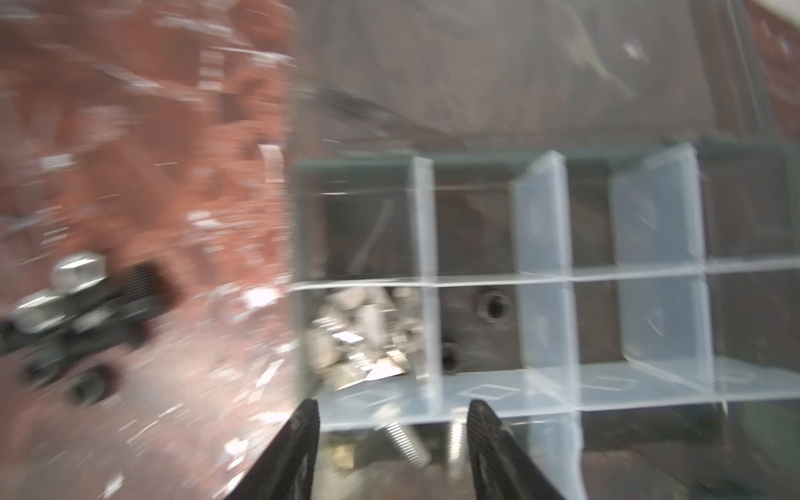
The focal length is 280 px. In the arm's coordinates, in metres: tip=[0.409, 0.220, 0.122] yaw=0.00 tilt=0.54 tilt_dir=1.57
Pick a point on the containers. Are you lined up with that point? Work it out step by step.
Containers: at (538, 217)
Where the gripper would land: (386, 349)
Error right in the image ≈ 0.093 m
Error up in the image ≈ 0.075 m
Image right, in the arm's axes = (cos(yaw), sin(yaw)) = (cos(0.00), sin(0.00)) = (1.000, 0.000)
Image up, in the arm's axes = (-sin(yaw), cos(yaw)) = (0.000, 1.000)
Move = error right * image right + error up * image up = 0.093 * (1.000, 0.000) + 0.075 * (0.000, 1.000) = (0.093, 0.075) m
New position = tip + move = (0.409, 0.220) + (0.093, 0.075) = (0.502, 0.295) m
Length of the move = sqrt(0.093^2 + 0.075^2) = 0.119 m
Lined up (within 0.02 m)? 0.119 >= 0.02, so no
